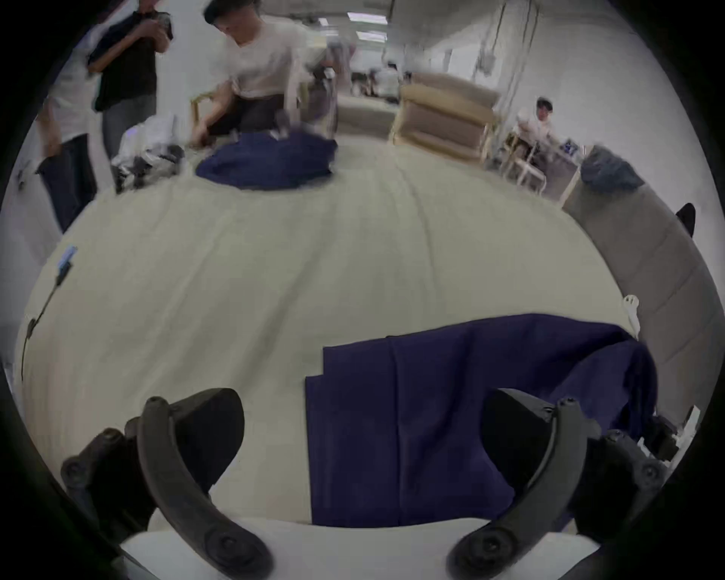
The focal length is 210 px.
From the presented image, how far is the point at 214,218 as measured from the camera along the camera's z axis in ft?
0.81

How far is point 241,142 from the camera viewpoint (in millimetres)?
316

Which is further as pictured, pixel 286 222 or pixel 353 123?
pixel 353 123

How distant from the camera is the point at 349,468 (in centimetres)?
11.5

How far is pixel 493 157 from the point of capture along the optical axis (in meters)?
2.14

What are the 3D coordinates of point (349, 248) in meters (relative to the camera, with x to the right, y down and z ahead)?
(-0.015, -0.048, 0.239)

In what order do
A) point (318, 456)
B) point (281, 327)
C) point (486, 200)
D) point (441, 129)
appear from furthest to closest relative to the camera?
point (441, 129)
point (486, 200)
point (281, 327)
point (318, 456)

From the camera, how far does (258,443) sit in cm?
11.5

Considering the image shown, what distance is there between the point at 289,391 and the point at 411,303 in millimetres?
133

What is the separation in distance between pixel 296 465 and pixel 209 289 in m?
0.18

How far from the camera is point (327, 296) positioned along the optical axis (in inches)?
7.71

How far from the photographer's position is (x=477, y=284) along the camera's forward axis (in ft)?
0.77

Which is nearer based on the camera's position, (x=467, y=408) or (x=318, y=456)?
(x=318, y=456)

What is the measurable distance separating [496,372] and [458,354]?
4.5 centimetres

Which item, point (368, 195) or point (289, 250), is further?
point (368, 195)

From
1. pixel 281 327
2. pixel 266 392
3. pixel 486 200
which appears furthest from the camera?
pixel 486 200

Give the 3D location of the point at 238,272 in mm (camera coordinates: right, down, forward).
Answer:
(-128, -19, 199)

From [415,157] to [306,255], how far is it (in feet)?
1.56

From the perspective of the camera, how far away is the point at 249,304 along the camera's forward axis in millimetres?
179

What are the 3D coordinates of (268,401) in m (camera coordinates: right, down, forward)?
(-0.069, 0.081, 0.134)

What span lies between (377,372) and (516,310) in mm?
194

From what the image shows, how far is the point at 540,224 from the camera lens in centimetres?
41.4

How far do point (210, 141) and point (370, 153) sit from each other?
58.9cm
